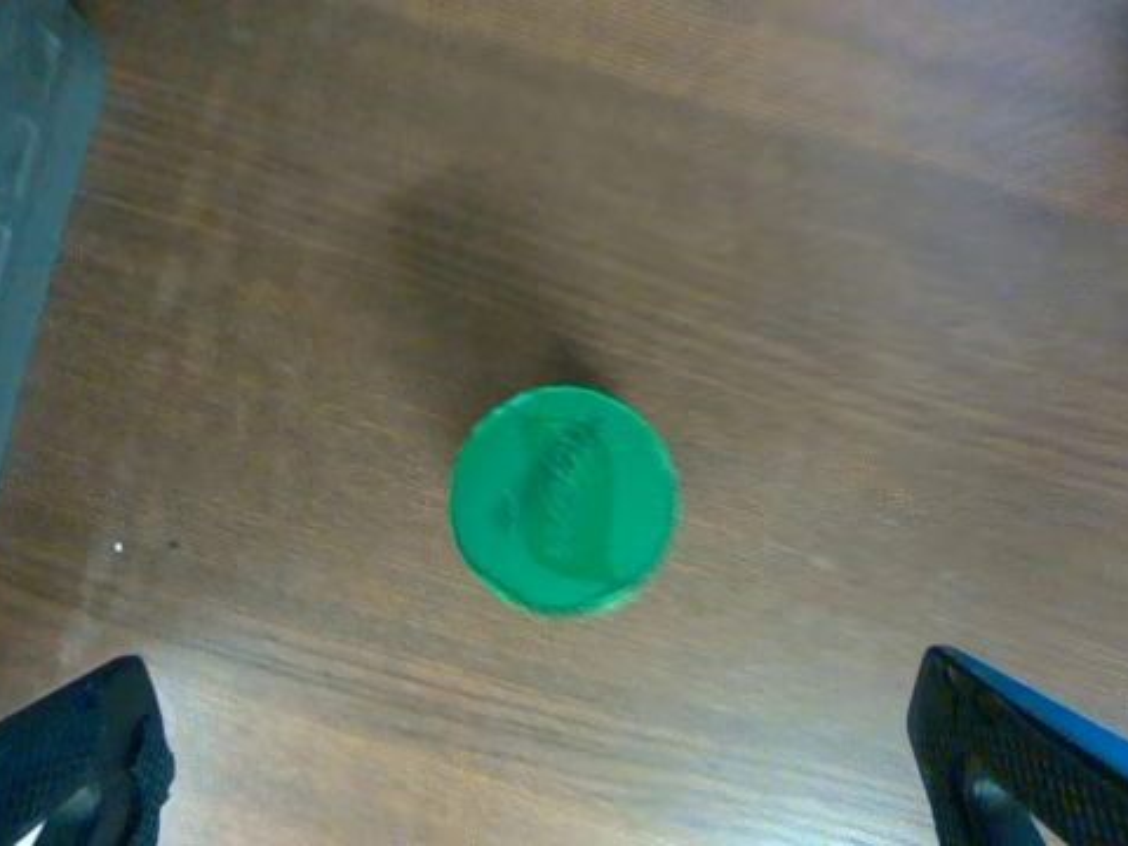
Edge to edge, how wide is the green-lidded jar? No need to be exact. Reply in plain English.
The estimated width of the green-lidded jar is 64 millimeters.

what is distance of the green-lidded jar to the camera
No need to be exact. Reply in plain English.
Seen from the camera, the green-lidded jar lies at a depth of 218 millimeters.

